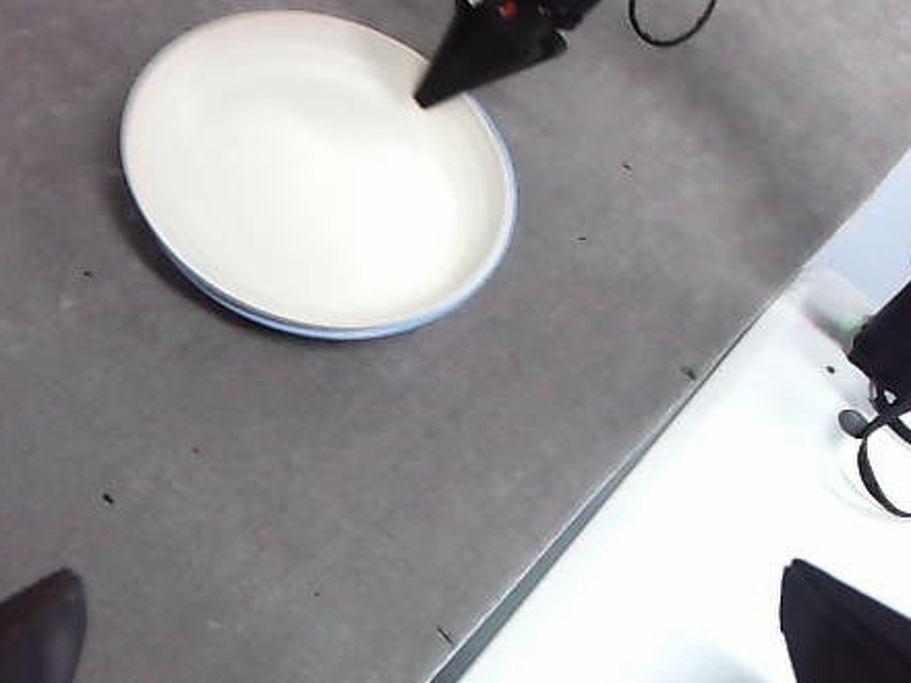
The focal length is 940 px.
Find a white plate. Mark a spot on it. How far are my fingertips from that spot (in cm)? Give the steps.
Where the fingertips would meet: at (443, 591), depth ≈ 12.3 cm
White plate: at (340, 210), depth ≈ 52.8 cm
Forward = object depth − fingertip depth = 52.8 − 12.3 = 40.5 cm
Right of the fingertips ≈ -5.5 cm
Down from the fingertips ≈ -11.7 cm
Straight-line distance = √(forward² + right² + down²) = √(40.5² + (-5.5)² + (-11.7)²) = 42.5 cm
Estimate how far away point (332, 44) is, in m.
0.58
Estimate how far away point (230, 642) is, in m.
0.40
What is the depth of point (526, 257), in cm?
56.2
